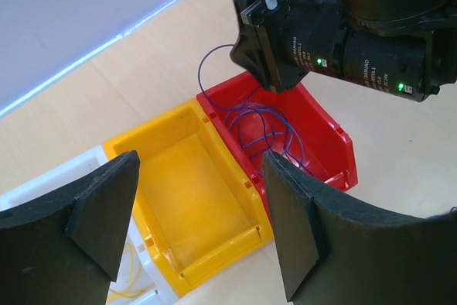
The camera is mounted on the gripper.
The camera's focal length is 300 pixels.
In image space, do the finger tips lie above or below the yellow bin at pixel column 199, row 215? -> Above
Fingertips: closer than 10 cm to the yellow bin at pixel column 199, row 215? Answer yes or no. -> No
